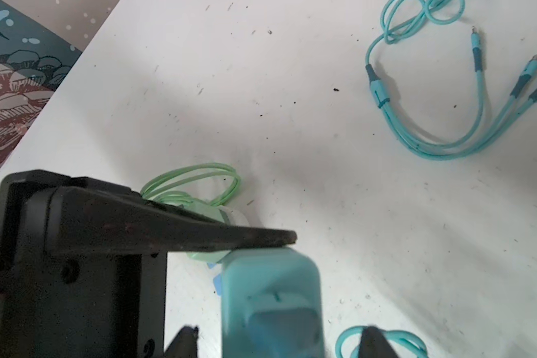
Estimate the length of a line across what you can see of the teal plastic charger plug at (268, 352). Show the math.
Real size ≈ 2.5 cm
Opposite edges: (222, 352), (323, 352)
Apparent size = 323 − 222 = 101 px
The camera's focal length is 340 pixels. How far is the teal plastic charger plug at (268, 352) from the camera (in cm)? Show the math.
Depth = focal length × real size ÷ apparent size = 340 × 2.5 ÷ 101 = 8.4 cm
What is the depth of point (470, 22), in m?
0.310
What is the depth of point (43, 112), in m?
0.574
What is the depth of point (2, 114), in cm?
60.1
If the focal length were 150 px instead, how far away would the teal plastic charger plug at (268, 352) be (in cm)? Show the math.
Depth = focal length × real size ÷ apparent size = 150 × 2.5 ÷ 101 = 3.7 cm
